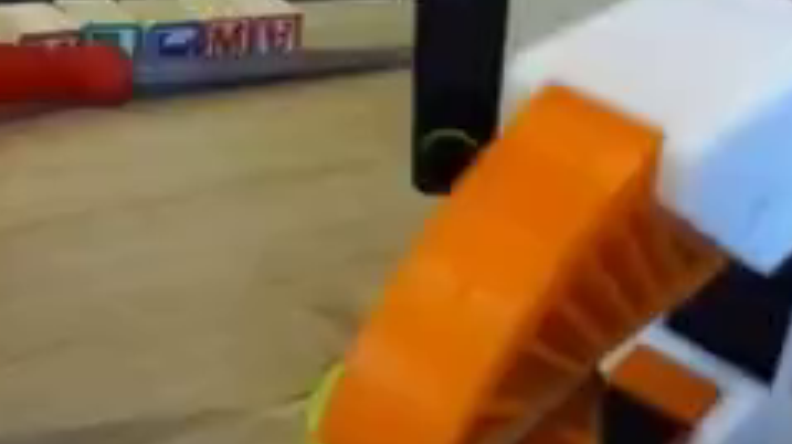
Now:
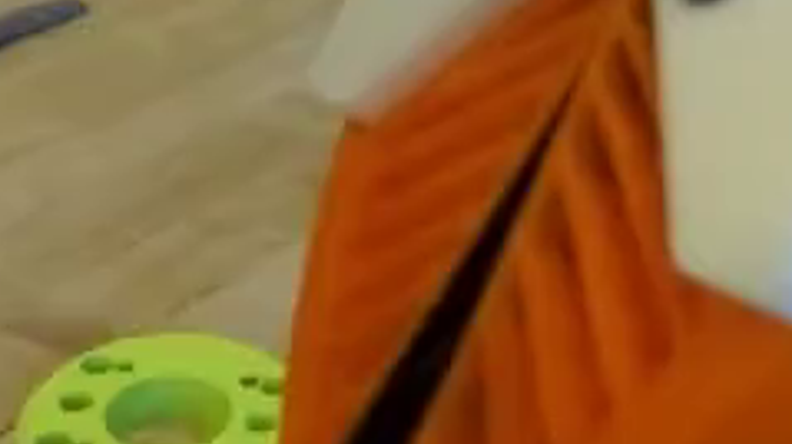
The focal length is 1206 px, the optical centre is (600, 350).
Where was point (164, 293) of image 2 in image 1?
hidden
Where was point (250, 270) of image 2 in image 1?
hidden
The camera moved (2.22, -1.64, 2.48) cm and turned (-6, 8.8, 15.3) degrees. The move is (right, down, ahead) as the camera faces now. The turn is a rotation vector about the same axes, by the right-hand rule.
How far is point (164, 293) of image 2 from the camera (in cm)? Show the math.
In image 1: hidden, so can't triangulate
Depth by eye ≈ 46.3 cm
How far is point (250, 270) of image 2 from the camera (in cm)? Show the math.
In image 1: hidden, so can't triangulate
Depth by eye ≈ 48.6 cm
